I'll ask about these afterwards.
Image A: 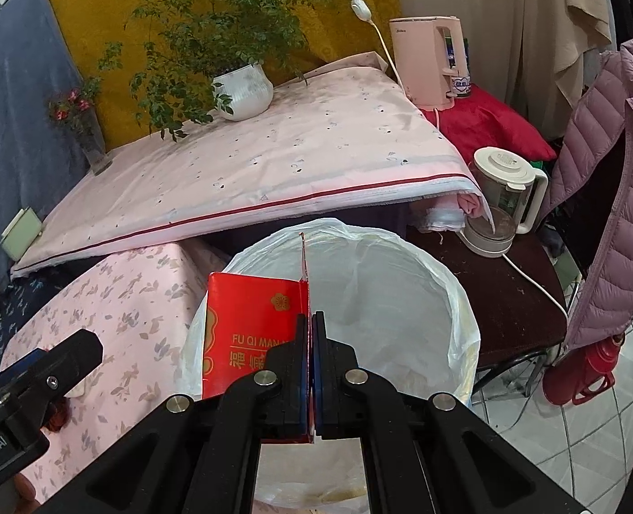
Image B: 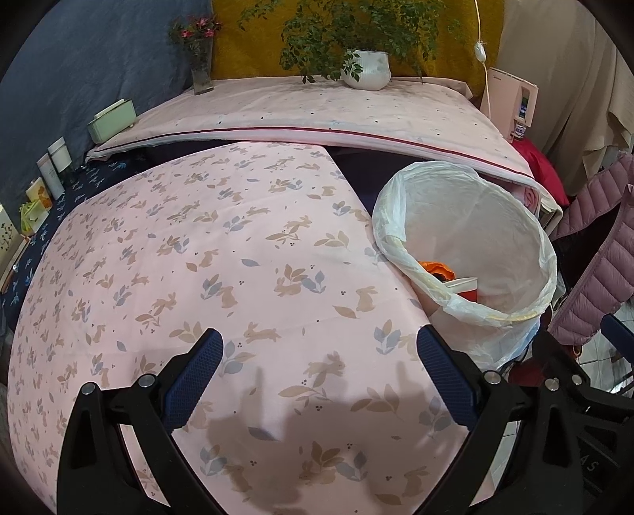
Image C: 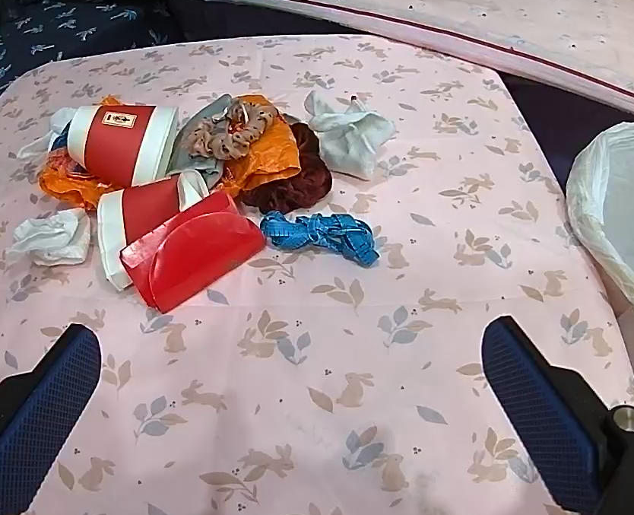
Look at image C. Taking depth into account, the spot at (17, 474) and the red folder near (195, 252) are 25.3 cm apart.
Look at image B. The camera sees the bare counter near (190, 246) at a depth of 25.4 cm.
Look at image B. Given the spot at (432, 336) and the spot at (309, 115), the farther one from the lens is the spot at (309, 115).
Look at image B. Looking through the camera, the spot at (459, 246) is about 38.7 cm away.
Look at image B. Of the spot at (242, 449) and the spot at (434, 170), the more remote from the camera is the spot at (434, 170).
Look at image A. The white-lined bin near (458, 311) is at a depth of 19.5 cm.
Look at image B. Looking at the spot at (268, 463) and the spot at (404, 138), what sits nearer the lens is the spot at (268, 463).
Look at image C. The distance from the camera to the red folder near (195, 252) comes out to 31.5 cm.
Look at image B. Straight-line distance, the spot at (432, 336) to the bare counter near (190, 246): 25.7 cm.
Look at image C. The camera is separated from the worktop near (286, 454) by 25.4 cm.
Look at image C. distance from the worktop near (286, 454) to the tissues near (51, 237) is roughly 24.2 cm
